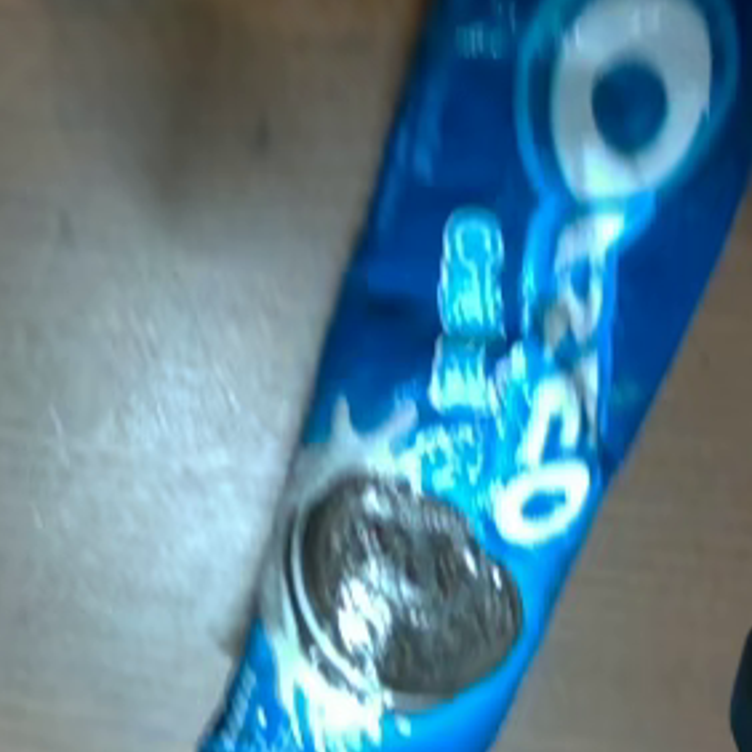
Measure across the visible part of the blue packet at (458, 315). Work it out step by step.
Physical size ≈ 5.2 cm
Opposite edges: (352, 263), (646, 409)
Apparent size = √((646 − 352)² + (409 − 263)²) = 328 px
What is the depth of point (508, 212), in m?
0.120
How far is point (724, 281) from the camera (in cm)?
14.7
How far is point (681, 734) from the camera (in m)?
0.190
